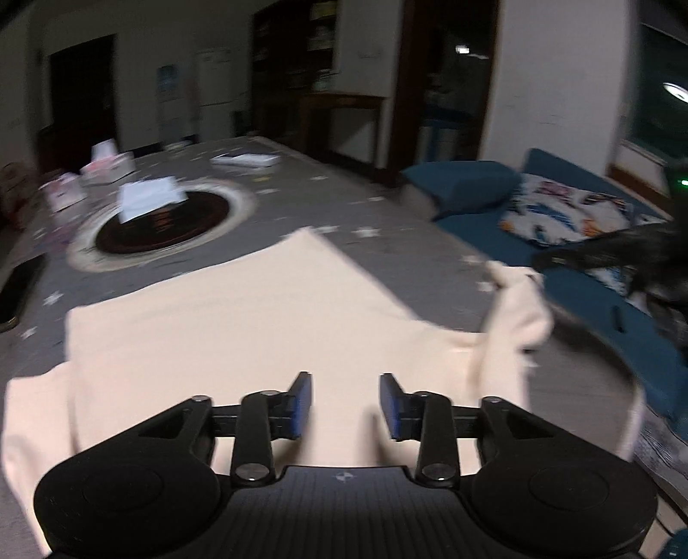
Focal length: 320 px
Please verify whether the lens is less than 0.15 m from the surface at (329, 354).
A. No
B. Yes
A.
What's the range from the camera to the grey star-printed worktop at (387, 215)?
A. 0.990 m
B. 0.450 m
B.
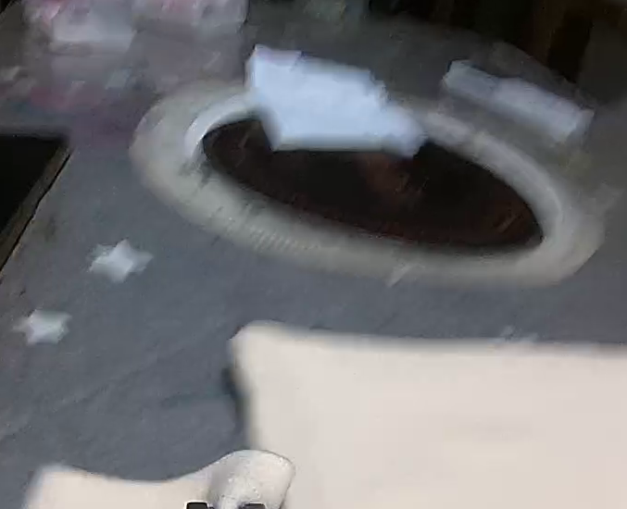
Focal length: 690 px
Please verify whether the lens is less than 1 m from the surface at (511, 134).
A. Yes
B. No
A.
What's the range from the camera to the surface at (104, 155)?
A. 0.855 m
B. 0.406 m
B.
